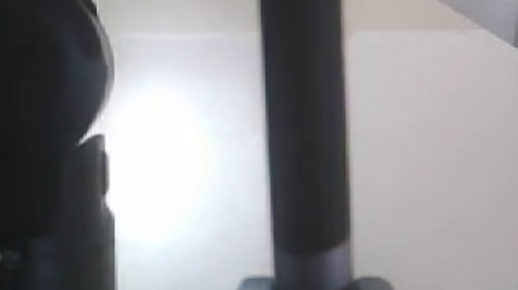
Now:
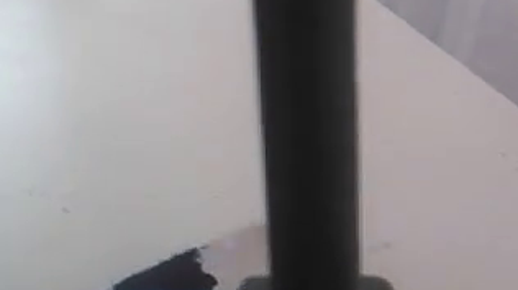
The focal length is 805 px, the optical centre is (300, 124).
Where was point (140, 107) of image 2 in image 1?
[380, 221]
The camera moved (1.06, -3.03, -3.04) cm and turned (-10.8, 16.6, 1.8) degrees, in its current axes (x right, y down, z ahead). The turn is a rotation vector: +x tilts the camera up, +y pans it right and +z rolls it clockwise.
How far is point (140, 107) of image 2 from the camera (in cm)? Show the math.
In image 1: (380, 221)
Lens distortion: small
With the camera's turn undone = (380, 221) rotated by (10.8, -16.6, -1.8) degrees = (145, 69)
Parallax in y = 69 - 107 = -38 px
Pixels from centre = 69 - 124 = -55 px
Depth = (focal length * move down - pixels from centre * move ahead) / parallax = (805 * (-3.03) - (-55) * (-3.04)) / (-38) = (-2439.15 - 167.2) / (-38) = -2606.35 / (-38) = 68.6 cm
